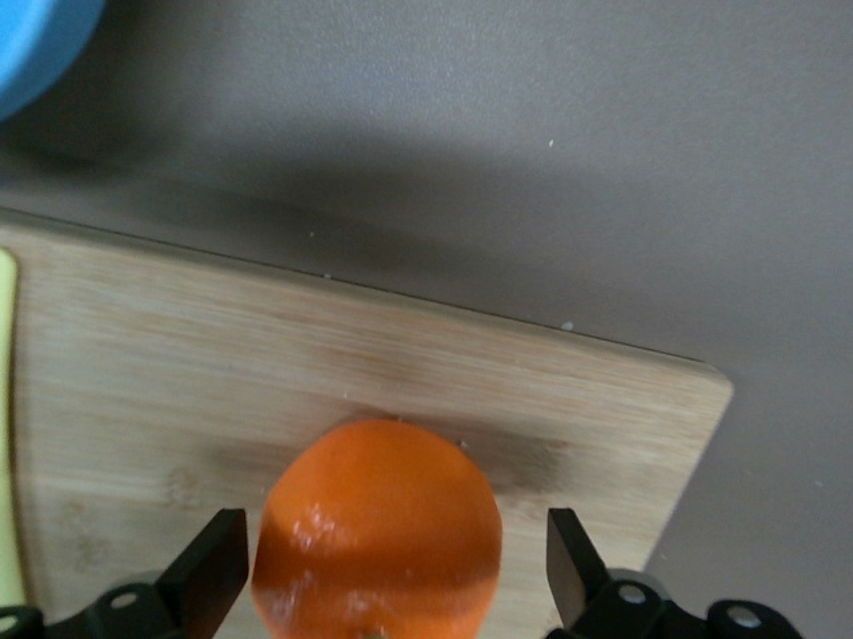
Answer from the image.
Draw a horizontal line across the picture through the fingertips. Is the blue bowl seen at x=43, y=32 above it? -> Yes.
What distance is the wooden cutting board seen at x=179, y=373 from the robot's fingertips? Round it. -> Close to 8 cm.
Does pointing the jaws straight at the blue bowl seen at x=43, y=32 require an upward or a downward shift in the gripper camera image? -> I'd say up.
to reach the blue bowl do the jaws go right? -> No
